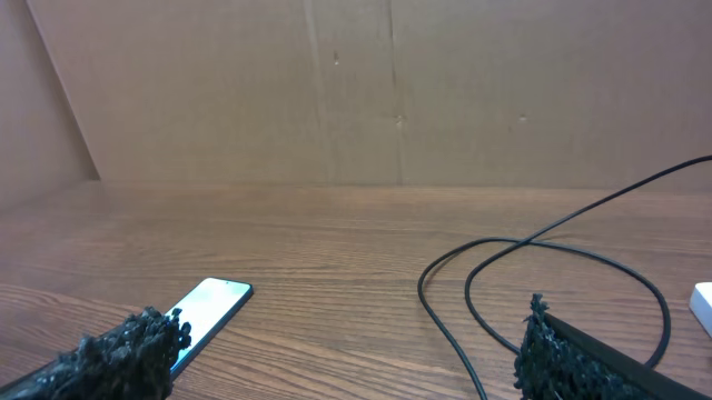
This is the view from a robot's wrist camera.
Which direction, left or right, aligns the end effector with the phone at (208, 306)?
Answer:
left
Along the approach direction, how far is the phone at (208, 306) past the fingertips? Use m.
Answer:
0.244 m
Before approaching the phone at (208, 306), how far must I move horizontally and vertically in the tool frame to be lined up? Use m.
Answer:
left by 0.164 m and down by 0.207 m
